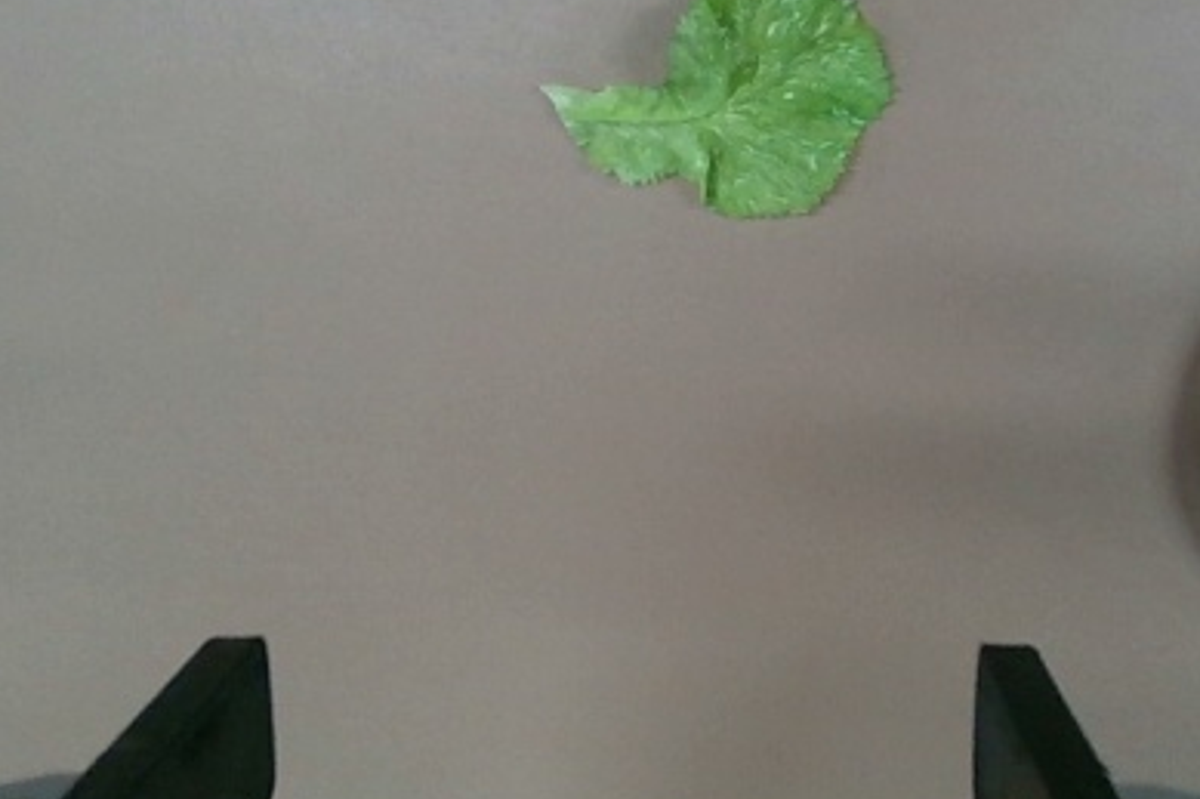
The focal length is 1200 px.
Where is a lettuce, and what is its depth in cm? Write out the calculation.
Position in the image: (772, 91)
Edge pixels: (629, 182), (862, 19)
Apparent size = √((862 - 629)² + (182 - 19)²) = 284 px
True size ≈ 14.2 cm
Distance = focal length · true size / apparent size = 1200 · 14.2 / 284 = 60.0 cm
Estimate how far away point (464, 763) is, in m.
0.658
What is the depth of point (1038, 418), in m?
0.626
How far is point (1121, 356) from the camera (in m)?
0.620
